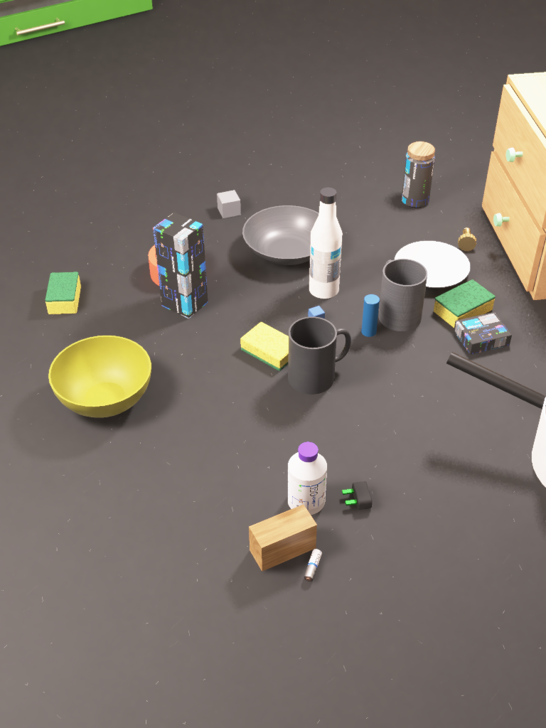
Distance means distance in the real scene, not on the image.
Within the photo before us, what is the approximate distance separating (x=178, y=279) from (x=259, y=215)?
12.36 inches

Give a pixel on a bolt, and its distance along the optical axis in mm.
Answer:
[466,240], 1966 mm

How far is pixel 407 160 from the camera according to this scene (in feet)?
6.67

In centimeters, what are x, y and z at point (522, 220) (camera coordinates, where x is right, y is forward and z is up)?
(49.3, 185.2, 28.4)

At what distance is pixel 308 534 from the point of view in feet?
4.62

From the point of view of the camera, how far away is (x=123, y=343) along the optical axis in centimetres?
169.1

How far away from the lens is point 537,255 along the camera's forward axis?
1.81 meters

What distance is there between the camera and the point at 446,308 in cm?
180.2

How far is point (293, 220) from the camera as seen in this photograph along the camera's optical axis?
2.02m

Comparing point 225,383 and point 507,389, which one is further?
point 225,383

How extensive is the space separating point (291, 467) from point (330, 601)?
20.7cm

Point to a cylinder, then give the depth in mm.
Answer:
[370, 315], 1753 mm

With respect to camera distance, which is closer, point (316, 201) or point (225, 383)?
point (225, 383)

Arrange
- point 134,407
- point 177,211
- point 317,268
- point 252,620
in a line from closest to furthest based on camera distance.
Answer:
point 252,620 < point 134,407 < point 317,268 < point 177,211

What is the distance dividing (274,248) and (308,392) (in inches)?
16.98

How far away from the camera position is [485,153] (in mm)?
2262

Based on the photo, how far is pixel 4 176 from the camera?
86.52 inches

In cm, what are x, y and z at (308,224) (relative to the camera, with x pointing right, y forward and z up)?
(7.7, 201.2, 29.9)

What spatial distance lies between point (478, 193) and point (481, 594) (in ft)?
3.48
